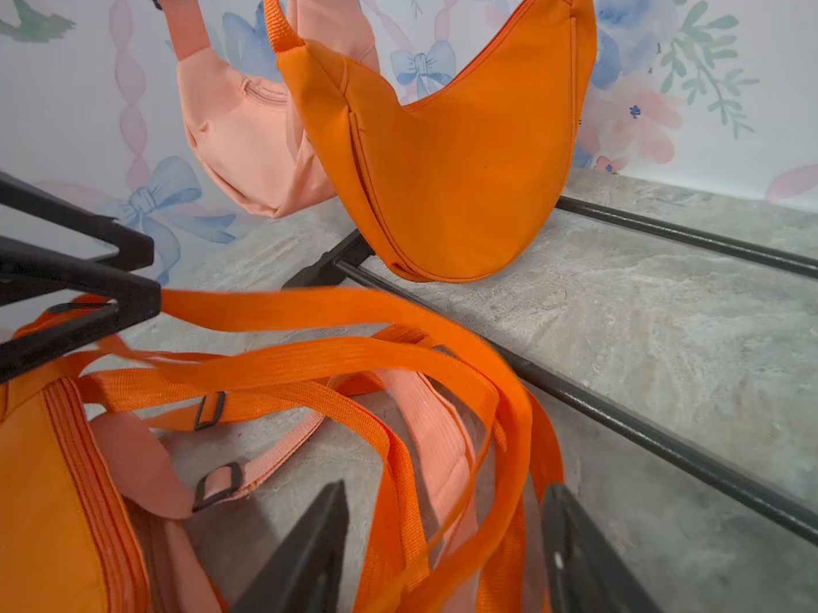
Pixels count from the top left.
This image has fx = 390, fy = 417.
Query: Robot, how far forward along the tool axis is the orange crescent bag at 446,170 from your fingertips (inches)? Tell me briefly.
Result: Still 9.9 in.
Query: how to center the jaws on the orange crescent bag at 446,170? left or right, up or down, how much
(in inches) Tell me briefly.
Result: 0.2 in left and 1.0 in up in the tool frame.
